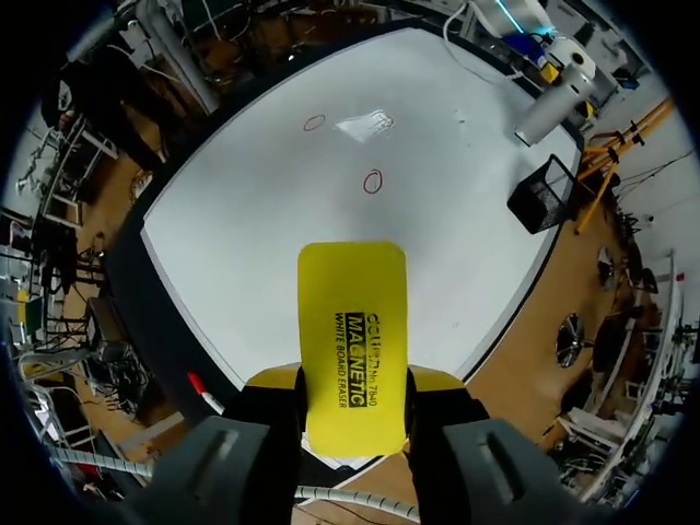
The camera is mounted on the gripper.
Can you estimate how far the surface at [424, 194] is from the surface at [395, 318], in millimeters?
259 millimeters.
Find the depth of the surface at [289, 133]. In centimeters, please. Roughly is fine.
32 centimeters.
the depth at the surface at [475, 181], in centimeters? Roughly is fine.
30 centimeters.
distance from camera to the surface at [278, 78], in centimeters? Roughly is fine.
35 centimeters.
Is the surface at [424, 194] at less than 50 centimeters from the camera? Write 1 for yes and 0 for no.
1
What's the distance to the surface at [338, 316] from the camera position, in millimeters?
89 millimeters.
